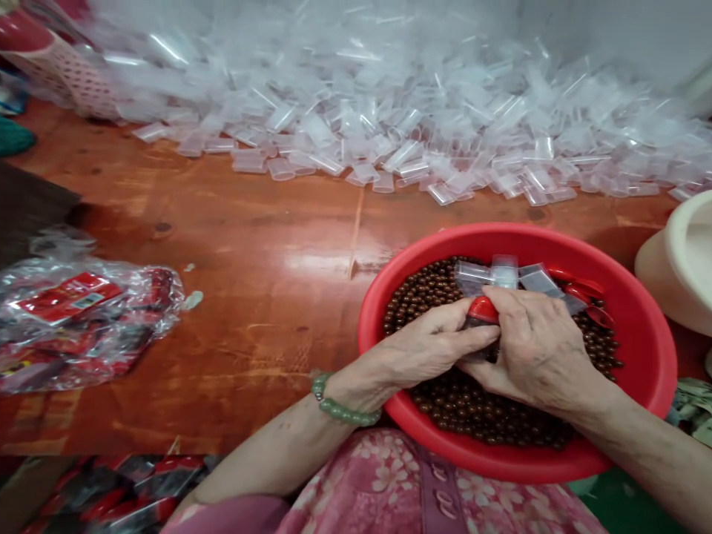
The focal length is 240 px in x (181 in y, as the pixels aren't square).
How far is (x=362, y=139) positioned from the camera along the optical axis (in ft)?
1.466

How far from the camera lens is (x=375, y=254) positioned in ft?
1.298

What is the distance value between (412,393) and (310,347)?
0.173m

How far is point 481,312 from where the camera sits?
0.180 m

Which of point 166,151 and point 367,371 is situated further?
point 166,151

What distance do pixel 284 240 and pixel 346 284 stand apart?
145 mm

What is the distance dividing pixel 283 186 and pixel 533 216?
1.516 feet

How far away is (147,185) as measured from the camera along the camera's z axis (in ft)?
1.648

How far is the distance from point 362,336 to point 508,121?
21.57 inches

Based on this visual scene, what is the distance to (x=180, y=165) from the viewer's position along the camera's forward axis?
1.698 feet

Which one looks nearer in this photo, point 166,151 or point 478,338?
point 478,338

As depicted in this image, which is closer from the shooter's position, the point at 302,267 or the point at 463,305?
the point at 463,305

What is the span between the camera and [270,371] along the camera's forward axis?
0.354m

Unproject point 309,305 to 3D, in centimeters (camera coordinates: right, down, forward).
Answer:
(-6.5, 7.5, 37.9)

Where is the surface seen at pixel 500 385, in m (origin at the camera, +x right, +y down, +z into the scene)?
(0.112, 0.124, 0.166)

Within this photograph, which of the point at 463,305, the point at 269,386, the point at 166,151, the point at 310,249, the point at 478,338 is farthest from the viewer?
the point at 166,151

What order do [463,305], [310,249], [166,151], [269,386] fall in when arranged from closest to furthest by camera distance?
[463,305], [269,386], [310,249], [166,151]

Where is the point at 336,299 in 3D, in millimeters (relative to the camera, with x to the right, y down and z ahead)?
(-27, 65, 375)

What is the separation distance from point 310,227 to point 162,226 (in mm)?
233

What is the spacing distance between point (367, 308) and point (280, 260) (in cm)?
21.9

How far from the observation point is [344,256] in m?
0.404

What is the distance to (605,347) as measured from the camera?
0.746 feet

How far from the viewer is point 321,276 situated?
0.394 m
